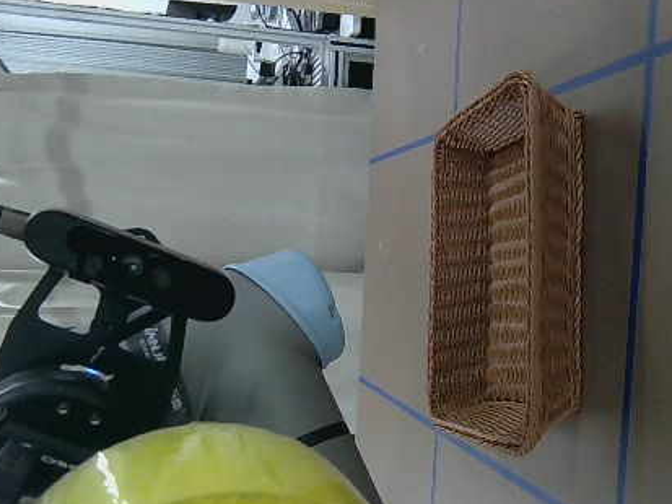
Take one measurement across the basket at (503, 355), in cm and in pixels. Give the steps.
True size: about 34.5 cm
Opposite edges: (503, 451), (506, 78)
Apparent size = sqrt((506 - 503)^2 + (451 - 78)^2) = 373 px
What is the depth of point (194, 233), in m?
1.928
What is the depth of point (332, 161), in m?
1.986
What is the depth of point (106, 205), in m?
1.881
